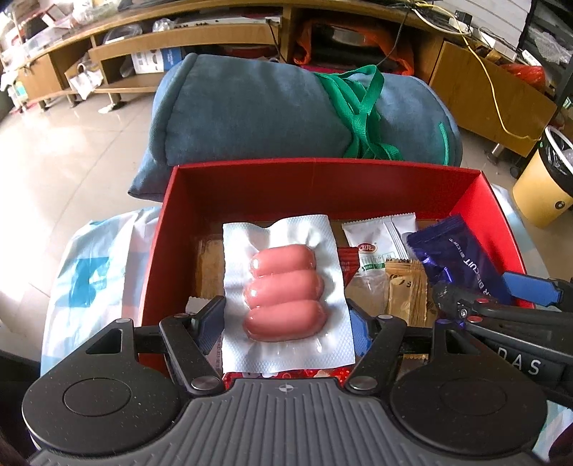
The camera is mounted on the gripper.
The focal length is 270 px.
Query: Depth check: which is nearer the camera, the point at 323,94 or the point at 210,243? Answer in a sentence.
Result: That's the point at 210,243.
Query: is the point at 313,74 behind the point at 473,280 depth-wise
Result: Yep.
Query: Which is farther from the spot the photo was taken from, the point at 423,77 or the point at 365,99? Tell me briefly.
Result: The point at 423,77, by depth.
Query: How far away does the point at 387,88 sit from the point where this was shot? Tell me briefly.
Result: Roughly 0.288 m from the viewpoint.
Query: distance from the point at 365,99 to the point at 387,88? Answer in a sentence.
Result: It's about 0.087 m.
